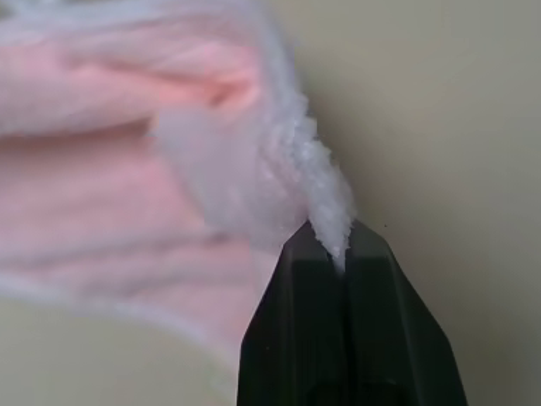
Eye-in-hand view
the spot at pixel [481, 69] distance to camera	252 millimeters.
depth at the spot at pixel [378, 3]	249 millimeters.
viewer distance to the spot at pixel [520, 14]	252 millimeters.
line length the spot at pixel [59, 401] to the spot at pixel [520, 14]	270 millimeters.
